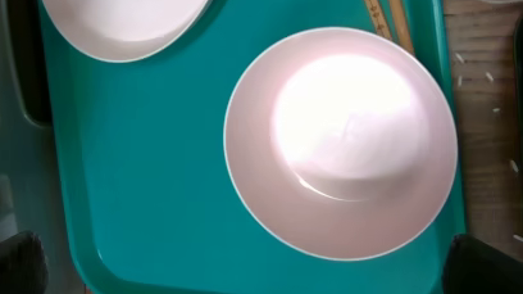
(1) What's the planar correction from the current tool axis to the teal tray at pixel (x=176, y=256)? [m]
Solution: left: 0.052 and down: 0.168
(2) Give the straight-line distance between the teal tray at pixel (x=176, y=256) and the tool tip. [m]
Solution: 0.243
